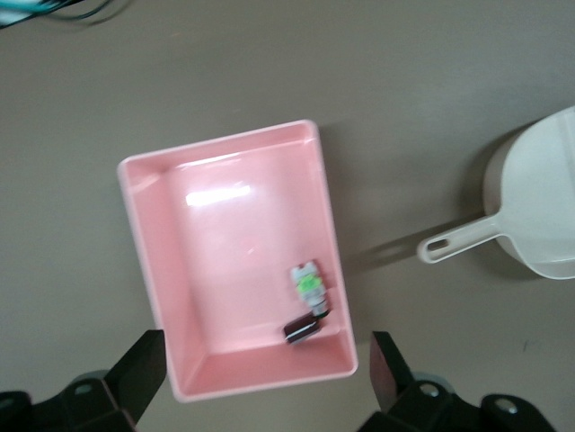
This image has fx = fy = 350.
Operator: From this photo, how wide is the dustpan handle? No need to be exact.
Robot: 3 centimetres
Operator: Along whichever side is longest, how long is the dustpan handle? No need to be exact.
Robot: 11 centimetres
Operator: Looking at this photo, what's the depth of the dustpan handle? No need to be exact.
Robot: 45 centimetres
